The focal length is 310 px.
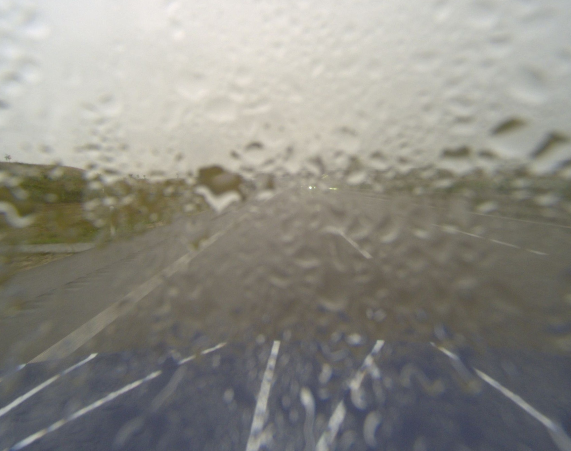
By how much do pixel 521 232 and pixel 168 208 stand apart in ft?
72.2

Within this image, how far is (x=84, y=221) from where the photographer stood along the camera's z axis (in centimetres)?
1524

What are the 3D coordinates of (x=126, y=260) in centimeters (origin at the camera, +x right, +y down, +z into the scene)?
(-371, 78, 715)

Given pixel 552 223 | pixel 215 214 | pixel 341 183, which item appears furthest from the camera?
pixel 341 183

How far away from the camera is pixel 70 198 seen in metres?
28.7

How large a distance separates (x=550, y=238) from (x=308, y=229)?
6949 mm

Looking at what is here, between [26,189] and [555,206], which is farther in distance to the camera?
[26,189]

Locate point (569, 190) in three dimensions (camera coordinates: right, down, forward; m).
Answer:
(10.64, -1.35, 11.72)

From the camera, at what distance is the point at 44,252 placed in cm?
836

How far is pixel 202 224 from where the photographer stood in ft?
44.8

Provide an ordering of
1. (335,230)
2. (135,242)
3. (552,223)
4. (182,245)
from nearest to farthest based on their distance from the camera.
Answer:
(182,245) → (135,242) → (335,230) → (552,223)

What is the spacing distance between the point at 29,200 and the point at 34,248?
21.6m

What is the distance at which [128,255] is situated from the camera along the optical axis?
770 centimetres

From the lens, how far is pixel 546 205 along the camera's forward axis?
12.2m

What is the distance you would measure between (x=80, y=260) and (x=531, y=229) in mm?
13242

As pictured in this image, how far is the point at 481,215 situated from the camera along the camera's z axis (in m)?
14.2

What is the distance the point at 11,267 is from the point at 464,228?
1314cm

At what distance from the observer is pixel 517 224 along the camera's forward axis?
11.5 m

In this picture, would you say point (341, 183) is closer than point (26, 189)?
No

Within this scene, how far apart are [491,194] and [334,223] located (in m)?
9.26

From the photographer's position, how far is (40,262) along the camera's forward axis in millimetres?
7311

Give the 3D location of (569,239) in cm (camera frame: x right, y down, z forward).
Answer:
(766, 34, 859)
